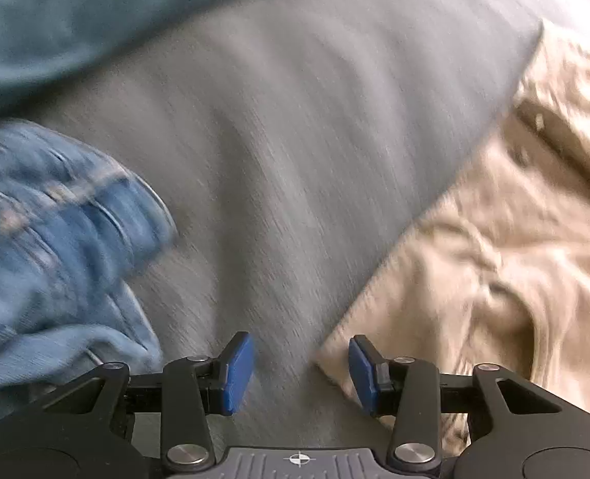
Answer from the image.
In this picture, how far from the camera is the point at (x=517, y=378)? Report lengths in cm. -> 8.1 cm
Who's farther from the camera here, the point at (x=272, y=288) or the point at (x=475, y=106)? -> the point at (x=475, y=106)
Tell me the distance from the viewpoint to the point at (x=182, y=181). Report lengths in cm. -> 18.5 cm
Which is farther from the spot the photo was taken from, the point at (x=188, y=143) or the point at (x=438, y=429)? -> the point at (x=188, y=143)
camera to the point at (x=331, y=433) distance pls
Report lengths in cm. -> 14.4 cm
